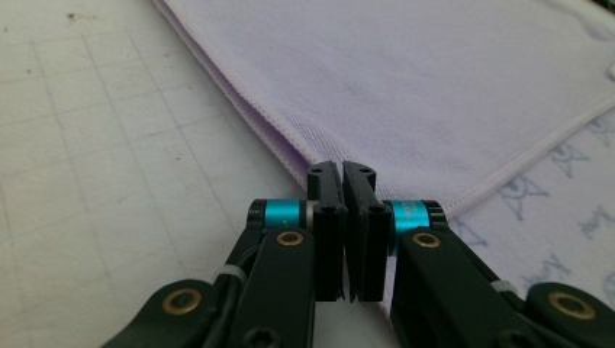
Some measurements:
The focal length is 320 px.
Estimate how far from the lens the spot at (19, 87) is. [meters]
0.126 meters
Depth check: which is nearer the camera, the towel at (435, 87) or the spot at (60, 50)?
the spot at (60, 50)
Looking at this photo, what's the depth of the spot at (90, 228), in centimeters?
10.1 centimeters
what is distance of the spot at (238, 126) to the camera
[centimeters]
13.8 centimeters
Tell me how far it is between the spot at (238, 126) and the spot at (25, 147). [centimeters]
7.6 centimeters
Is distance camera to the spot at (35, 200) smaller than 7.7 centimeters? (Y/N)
N
